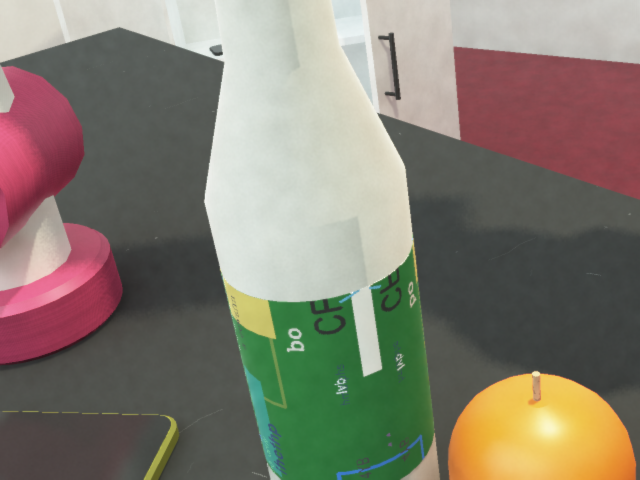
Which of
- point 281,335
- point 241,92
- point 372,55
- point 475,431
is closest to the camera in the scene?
point 241,92

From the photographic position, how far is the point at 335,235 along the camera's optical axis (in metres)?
0.232

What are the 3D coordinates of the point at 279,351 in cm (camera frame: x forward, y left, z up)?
(25.3, 1.2, -3.3)

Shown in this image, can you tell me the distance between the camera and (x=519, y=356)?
38.9 cm

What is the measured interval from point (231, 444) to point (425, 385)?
0.392 feet

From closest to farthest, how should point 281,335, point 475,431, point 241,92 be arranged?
point 241,92 → point 281,335 → point 475,431

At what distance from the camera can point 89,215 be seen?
0.594 m

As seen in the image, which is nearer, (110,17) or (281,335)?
(281,335)

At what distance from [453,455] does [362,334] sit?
0.221 ft

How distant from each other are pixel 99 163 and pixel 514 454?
48.8 centimetres

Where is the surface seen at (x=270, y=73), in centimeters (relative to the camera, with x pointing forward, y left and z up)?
(22.4, 1.3, 4.3)

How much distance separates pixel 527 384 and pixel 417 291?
0.054 metres

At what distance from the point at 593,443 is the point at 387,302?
8.1 cm

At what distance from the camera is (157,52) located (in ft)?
3.094

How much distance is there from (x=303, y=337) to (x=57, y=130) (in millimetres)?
250

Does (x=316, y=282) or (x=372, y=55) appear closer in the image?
(x=316, y=282)

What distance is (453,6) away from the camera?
11.566 ft

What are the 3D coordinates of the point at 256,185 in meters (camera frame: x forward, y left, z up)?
(0.231, 0.017, 0.015)

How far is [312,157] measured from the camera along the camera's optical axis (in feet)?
0.745

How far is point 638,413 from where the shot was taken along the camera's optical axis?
1.136 ft

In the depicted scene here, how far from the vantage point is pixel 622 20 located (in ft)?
10.097

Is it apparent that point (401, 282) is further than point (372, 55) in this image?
No

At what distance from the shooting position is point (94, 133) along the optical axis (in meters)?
0.741
